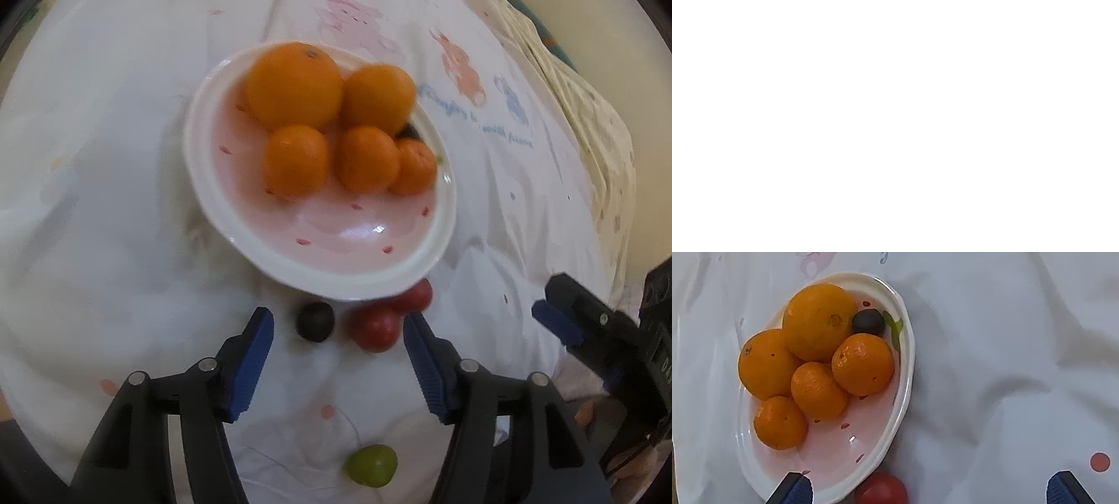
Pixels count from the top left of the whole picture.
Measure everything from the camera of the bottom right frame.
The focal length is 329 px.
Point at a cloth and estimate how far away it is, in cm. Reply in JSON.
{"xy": [1101, 352], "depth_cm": 16.0}
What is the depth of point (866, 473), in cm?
18.9
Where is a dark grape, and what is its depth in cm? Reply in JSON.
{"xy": [867, 320], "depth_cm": 23.3}
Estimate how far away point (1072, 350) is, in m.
0.171
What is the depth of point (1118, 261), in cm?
16.5
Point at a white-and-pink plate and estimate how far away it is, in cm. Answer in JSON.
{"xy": [902, 400], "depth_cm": 19.5}
